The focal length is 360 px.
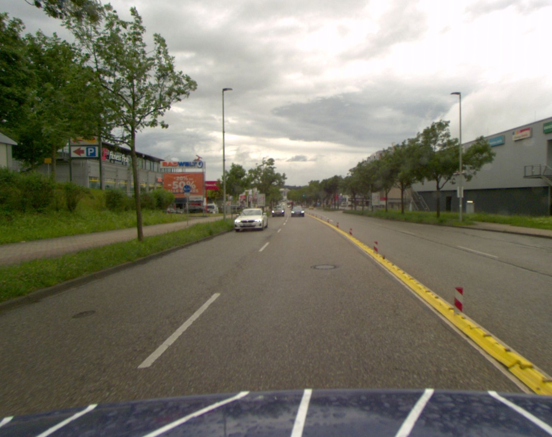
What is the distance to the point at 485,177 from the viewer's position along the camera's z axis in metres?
46.3

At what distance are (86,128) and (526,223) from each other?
1004 inches

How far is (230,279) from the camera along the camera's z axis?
8590 millimetres

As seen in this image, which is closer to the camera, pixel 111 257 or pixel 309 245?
pixel 111 257

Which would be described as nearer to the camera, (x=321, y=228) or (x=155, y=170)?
(x=321, y=228)

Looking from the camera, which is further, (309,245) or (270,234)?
(270,234)

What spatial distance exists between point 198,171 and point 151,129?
35205 millimetres

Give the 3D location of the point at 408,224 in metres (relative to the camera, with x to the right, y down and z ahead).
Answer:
(11.23, 0.49, 29.02)

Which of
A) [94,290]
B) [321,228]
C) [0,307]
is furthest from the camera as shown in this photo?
[321,228]

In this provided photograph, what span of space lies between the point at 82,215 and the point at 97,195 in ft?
26.2

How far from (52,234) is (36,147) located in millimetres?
20925

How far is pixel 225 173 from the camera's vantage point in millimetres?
27726

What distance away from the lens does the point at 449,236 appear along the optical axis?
17.7 m

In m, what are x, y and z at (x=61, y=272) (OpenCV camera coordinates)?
(-4.74, 1.20, 8.62)

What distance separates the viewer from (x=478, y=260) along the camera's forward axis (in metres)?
10.1

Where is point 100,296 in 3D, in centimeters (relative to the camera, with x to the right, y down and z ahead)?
(-343, 155, 758)

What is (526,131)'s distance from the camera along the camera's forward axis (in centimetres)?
3707

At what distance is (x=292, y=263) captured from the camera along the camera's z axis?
1030cm

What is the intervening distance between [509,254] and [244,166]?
79.9ft

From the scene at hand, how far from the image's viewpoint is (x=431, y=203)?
65.5 meters

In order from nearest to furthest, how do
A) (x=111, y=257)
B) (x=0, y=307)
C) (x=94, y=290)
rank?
(x=0, y=307)
(x=94, y=290)
(x=111, y=257)

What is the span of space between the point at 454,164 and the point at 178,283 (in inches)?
1064

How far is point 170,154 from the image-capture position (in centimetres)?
4767
